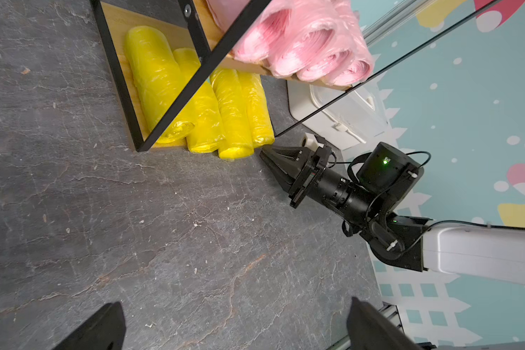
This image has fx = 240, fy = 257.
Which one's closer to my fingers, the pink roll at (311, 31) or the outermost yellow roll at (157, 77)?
The pink roll
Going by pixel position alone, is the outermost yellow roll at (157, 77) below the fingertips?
No
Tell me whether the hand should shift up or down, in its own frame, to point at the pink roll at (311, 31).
Up
